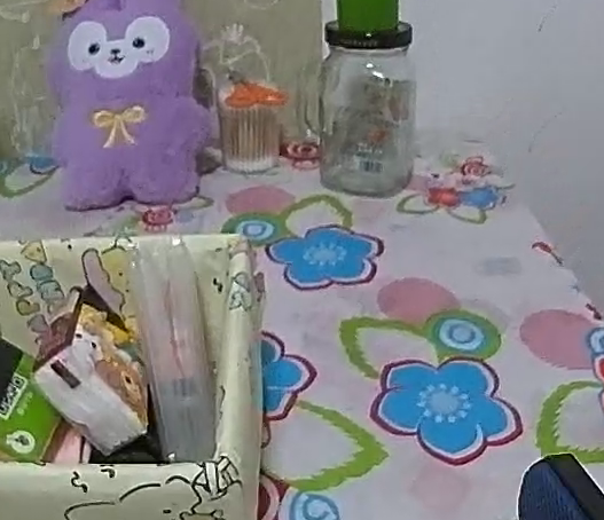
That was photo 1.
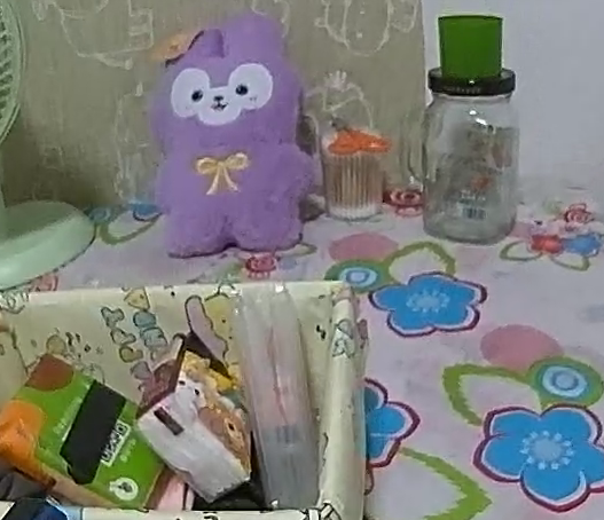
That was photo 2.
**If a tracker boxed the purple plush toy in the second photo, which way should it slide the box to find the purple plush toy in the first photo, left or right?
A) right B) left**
B) left

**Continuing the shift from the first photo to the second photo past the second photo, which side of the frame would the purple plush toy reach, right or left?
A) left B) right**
B) right

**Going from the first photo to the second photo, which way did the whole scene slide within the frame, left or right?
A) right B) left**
A) right

